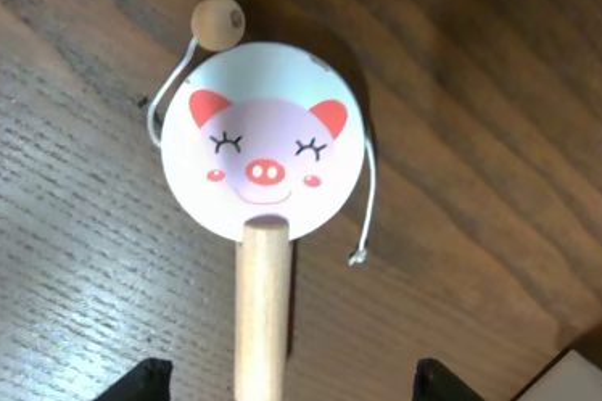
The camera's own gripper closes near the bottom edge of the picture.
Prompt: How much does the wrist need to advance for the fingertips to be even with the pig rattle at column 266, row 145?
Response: 0.051 metres

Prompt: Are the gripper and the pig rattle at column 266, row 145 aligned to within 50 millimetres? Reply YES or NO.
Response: YES

